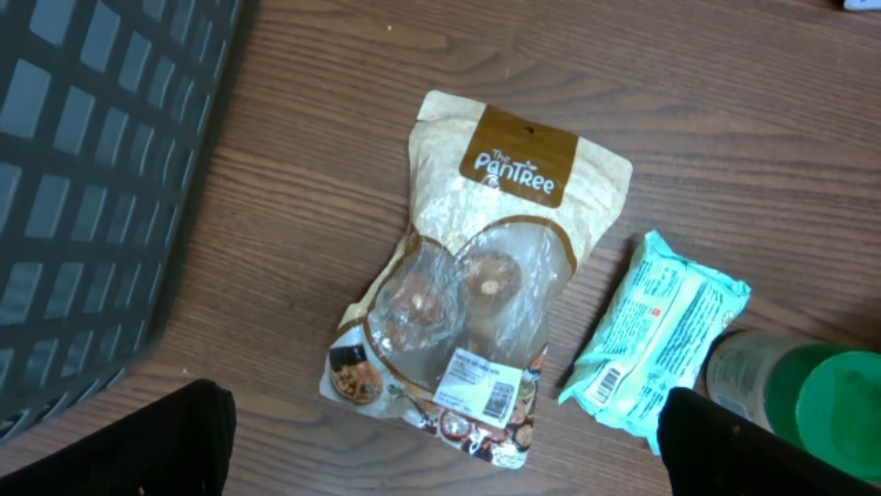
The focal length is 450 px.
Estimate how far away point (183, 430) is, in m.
0.081
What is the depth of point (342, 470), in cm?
31.0
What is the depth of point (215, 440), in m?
0.094
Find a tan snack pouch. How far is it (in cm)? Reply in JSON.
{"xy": [518, 188], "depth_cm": 28.7}
